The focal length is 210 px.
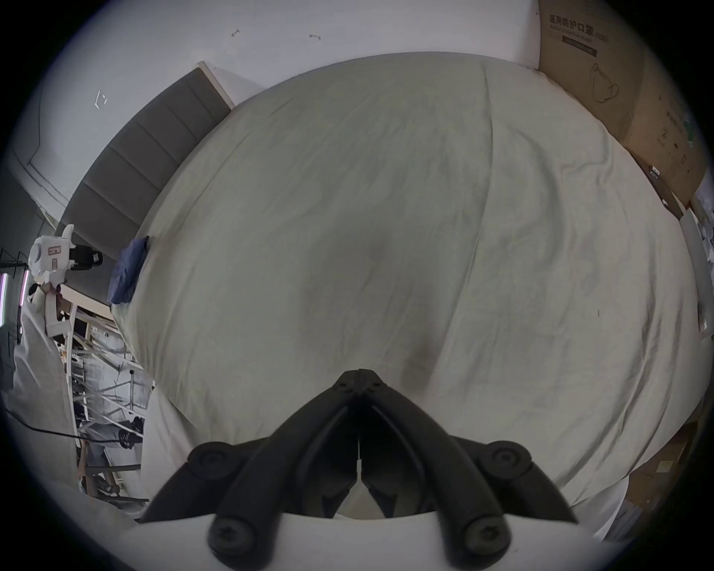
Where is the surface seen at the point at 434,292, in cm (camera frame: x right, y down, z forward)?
(5.7, 0.4, 14.7)

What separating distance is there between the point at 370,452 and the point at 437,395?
0.07 metres

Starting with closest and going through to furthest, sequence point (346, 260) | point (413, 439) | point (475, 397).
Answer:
point (413, 439) < point (475, 397) < point (346, 260)

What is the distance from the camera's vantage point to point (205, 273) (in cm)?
22.7

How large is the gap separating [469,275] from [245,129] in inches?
24.41

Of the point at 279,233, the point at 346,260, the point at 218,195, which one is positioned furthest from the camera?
the point at 218,195

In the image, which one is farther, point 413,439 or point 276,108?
point 276,108

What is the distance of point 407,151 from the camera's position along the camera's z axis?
0.674 ft

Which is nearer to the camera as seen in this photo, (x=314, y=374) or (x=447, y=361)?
(x=447, y=361)

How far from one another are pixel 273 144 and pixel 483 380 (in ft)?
1.42

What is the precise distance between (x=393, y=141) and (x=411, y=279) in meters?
0.18

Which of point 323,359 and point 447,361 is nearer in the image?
point 447,361

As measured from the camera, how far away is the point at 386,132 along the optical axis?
229 mm

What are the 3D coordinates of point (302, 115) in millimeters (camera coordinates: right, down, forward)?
(-108, -341, 325)

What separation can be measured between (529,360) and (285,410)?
18.8 cm

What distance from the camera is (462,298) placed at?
5.48 inches

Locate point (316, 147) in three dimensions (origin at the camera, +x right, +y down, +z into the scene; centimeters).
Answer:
(-5.7, -19.5, 25.4)

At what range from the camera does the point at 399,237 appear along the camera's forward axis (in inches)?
6.67

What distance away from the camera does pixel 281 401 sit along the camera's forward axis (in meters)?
0.15

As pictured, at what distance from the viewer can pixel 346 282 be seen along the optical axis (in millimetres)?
169

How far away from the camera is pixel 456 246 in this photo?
153mm

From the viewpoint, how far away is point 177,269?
0.839 feet

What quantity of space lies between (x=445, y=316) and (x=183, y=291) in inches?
12.57
